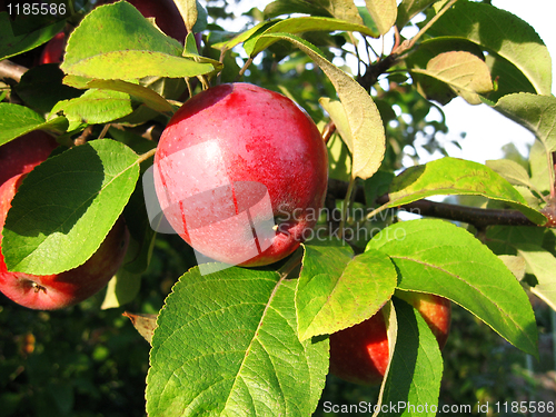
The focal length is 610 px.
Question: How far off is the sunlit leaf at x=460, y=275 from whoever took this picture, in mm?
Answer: 237 mm.

